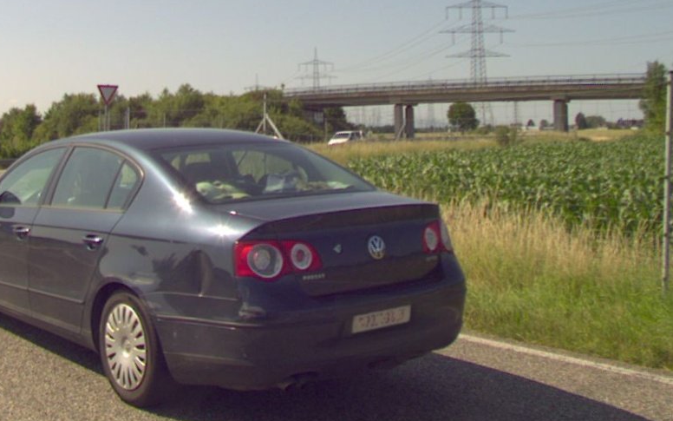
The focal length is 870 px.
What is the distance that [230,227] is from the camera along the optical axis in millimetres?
5328

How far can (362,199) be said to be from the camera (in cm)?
409

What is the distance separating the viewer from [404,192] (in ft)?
14.0

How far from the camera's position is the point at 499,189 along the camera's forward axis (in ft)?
15.4

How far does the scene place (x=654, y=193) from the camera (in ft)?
47.2

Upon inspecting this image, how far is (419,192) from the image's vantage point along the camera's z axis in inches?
167

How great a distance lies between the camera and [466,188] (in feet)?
14.9

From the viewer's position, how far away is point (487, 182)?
15.3ft
